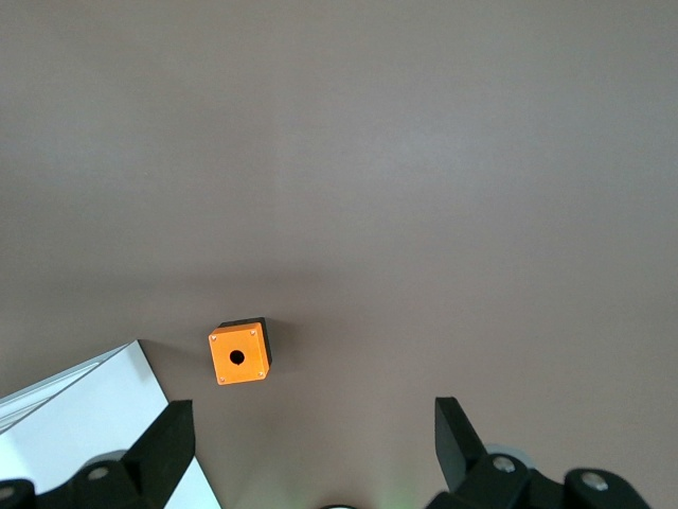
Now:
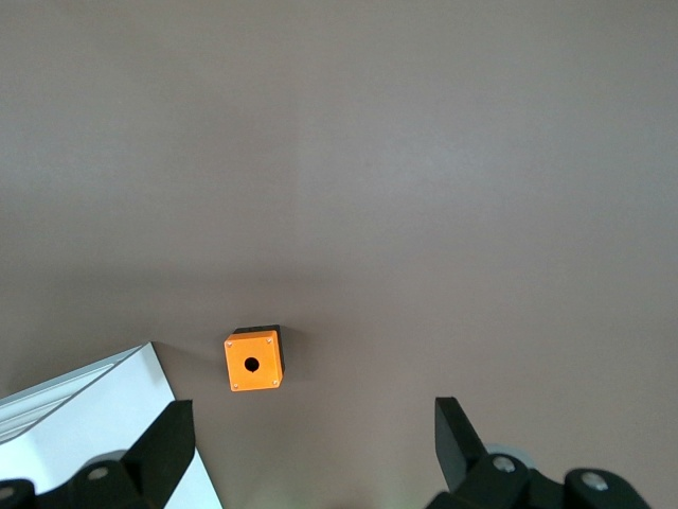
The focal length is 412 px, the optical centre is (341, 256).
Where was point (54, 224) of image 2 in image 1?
[32, 226]
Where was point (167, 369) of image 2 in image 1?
[155, 366]
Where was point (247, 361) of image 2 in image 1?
[232, 354]
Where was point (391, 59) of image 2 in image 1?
[363, 45]
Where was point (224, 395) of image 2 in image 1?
[211, 388]
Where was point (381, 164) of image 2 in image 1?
[358, 152]
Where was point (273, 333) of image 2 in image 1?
[257, 325]
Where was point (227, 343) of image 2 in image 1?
[211, 337]
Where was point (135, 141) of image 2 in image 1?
[109, 139]
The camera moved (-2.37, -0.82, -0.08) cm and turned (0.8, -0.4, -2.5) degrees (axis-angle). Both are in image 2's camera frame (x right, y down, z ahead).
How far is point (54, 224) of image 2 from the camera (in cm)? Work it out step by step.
Match in image 1: (32, 226)
Lens distortion: small
Without the rotation = (32, 226) rotated by (-0.8, 0.4, 2.5) degrees = (38, 219)
Shift in x = 38 − 54 = -16 px
Pixels from centre = 38 − 341 = -303 px
Depth = (focal length × move right − pixels from centre × move ahead) / shift = (412 × (-2.37) − (-303) × (-0.08)) / (-16) = (-976.44 − 24.24) / (-16) = -1000.68 / (-16) = 62.5 cm
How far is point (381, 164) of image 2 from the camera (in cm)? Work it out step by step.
Match in image 1: (358, 152)
Lens distortion: small
Without the rotation = (358, 152) rotated by (-0.8, 0.4, 2.5) degrees = (365, 159)
Shift in x = 365 − 381 = -16 px
Pixels from centre = 365 − 341 = 24 px
Depth = (focal length × move right − pixels from centre × move ahead) / shift = (412 × (-2.37) − 24 × (-0.08)) / (-16) = (-976.44 − (-1.92)) / (-16) = -974.52 / (-16) = 60.9 cm
